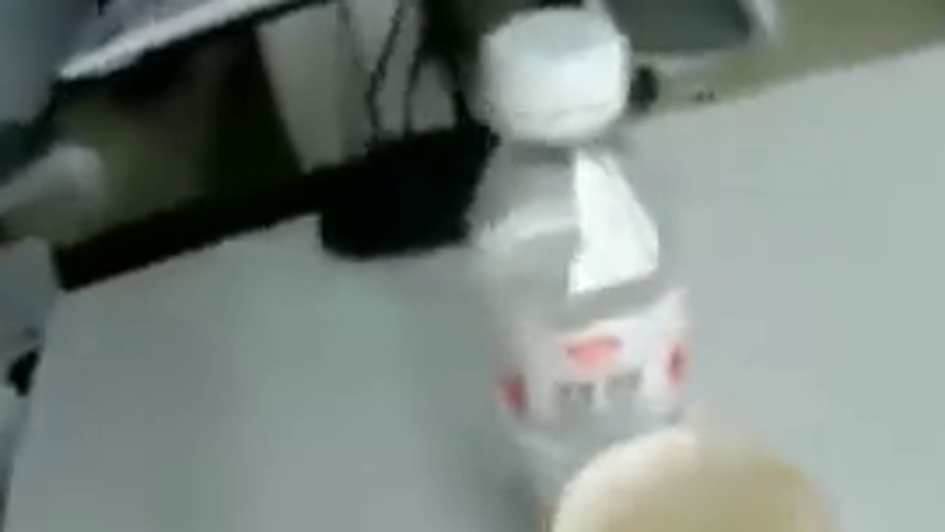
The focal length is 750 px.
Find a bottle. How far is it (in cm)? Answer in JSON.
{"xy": [589, 302], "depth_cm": 17.6}
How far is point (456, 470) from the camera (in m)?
0.28
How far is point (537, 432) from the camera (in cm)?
20.3
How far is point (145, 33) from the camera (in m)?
0.32
